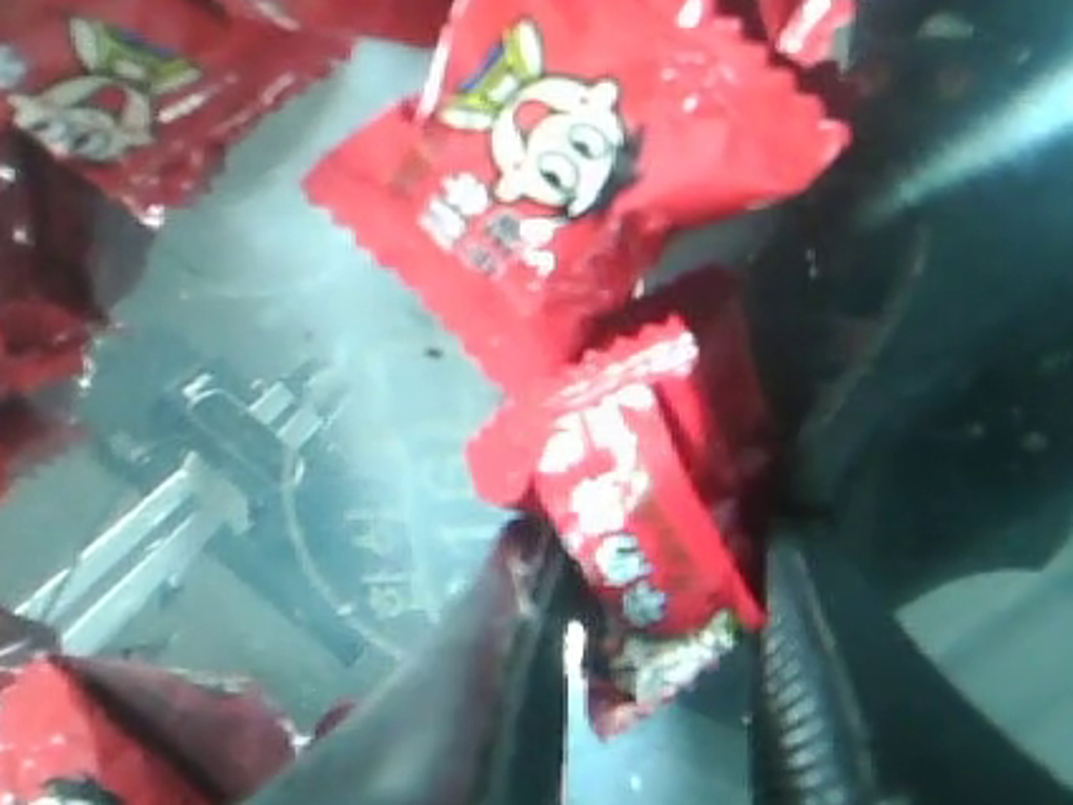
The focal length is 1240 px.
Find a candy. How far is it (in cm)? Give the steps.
Location: (597, 117)
Edges: (423, 292), (710, 5)
Apparent size = √((710 - 423)² + (292 - 5)²) = 406 px
Physical size ≈ 3.3 cm
Depth = focal length × physical size / apparent size = 1240 × 3.3 / 406 = 10.1 cm
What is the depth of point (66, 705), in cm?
14.2
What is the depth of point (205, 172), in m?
0.121
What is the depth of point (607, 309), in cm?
10.0
